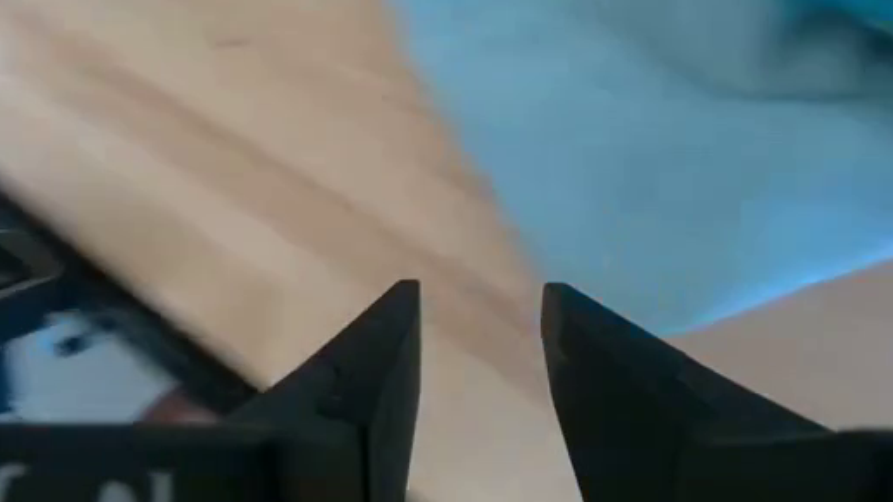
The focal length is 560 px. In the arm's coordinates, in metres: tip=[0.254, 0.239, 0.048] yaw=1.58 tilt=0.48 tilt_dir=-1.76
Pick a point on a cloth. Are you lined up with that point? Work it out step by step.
Cloth: at (722, 147)
Spot straight below the gripper: (566, 222)
Error right in the image ≈ 0.037 m
Error up in the image ≈ 0.024 m
Image right, in the arm's axes = (cos(yaw), sin(yaw)) = (cos(1.58), sin(1.58)) = (-0.009, 1.000)
Image up, in the arm's axes = (-sin(yaw), cos(yaw)) = (-1.000, -0.009)
Move = error right · image right + error up · image up = 0.037 · (-0.009, 1.000) + 0.024 · (-1.000, -0.009) = (-0.024, 0.037) m
New position = tip + move = (0.254, 0.239) + (-0.024, 0.037) = (0.230, 0.276) m
Distance to move = √((-0.024)² + 0.037²) = 0.044 m
Lined up (within 0.02 m)? 0.044 ≥ 0.02, so no
